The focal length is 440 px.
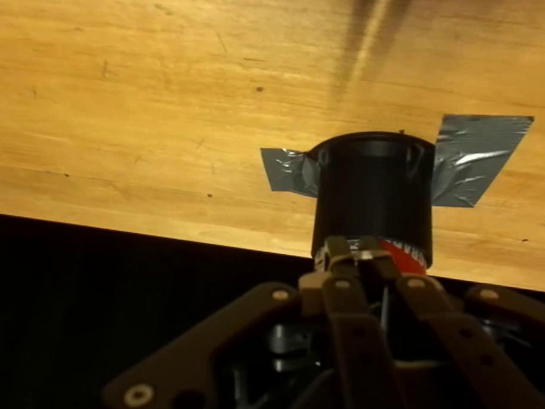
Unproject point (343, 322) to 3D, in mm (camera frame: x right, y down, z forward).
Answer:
(16, 27, 101)

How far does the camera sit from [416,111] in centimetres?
25.4

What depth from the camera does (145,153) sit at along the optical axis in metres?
0.35

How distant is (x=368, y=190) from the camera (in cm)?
27.6

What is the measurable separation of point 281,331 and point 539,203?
0.31m

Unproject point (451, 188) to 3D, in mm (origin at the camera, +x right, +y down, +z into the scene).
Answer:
(137, -12, 334)

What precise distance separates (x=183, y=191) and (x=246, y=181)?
7.2cm

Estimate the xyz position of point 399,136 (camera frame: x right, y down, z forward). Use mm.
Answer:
(81, -43, 278)

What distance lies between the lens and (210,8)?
0.20 m

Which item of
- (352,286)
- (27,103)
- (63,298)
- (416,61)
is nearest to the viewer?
(352,286)

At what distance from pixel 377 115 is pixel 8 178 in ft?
1.24

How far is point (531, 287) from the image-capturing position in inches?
21.64

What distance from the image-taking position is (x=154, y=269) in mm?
749

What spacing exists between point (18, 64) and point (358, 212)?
0.22 metres

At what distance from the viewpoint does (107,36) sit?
229mm

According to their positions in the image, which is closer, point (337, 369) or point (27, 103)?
point (337, 369)

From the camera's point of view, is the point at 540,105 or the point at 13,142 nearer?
the point at 540,105

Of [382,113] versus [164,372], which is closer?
[164,372]

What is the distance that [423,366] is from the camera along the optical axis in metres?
0.10

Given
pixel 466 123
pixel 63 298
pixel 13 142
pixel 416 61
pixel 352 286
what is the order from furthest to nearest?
pixel 63 298, pixel 13 142, pixel 466 123, pixel 416 61, pixel 352 286

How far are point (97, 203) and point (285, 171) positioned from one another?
24.3cm

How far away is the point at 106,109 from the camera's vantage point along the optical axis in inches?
11.70
